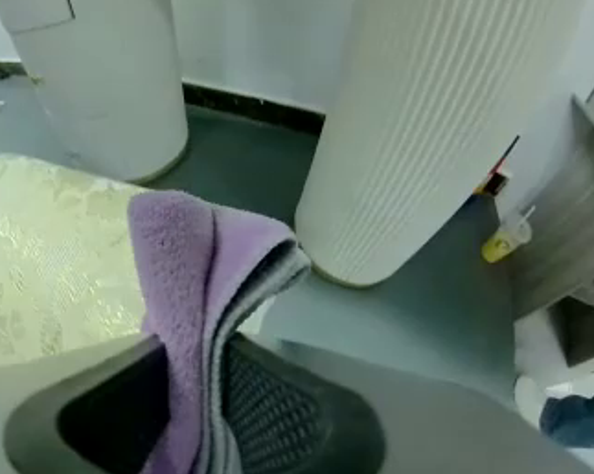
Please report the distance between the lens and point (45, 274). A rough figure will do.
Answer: 0.14 m
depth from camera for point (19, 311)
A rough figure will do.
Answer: 0.12 m
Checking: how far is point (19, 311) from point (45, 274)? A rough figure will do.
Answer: 0.03 m
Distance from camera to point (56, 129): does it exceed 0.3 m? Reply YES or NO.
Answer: YES
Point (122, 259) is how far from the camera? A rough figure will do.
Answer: 0.16 m
